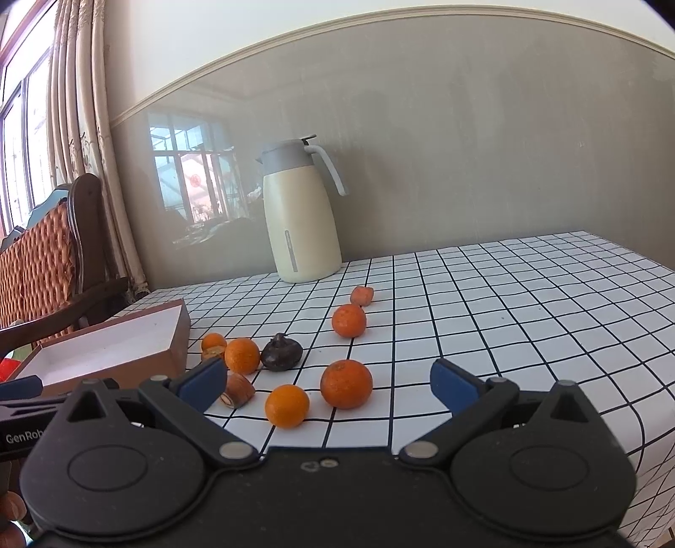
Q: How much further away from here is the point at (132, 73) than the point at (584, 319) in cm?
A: 40.0 centimetres
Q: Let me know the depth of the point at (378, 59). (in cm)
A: 54.6 centimetres
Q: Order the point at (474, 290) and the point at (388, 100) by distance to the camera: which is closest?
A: the point at (474, 290)
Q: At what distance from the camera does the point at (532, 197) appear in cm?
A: 57.3 centimetres
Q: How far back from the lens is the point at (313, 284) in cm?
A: 57.7 centimetres
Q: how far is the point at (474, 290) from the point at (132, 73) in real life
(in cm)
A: 107.9 centimetres
